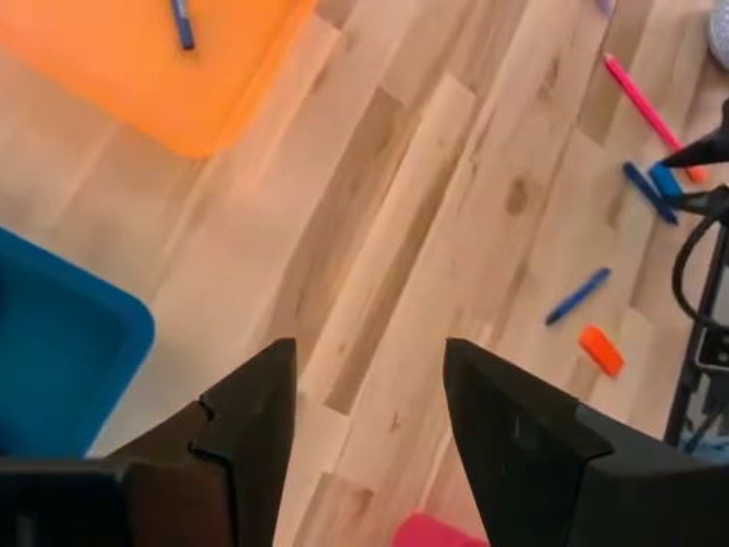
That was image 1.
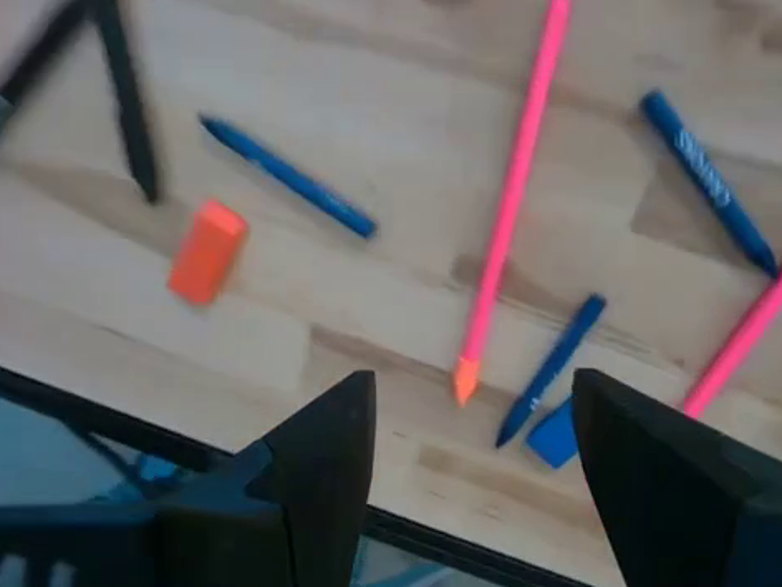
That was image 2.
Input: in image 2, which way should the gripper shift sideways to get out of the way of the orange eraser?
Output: right
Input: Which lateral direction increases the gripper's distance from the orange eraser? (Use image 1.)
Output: left
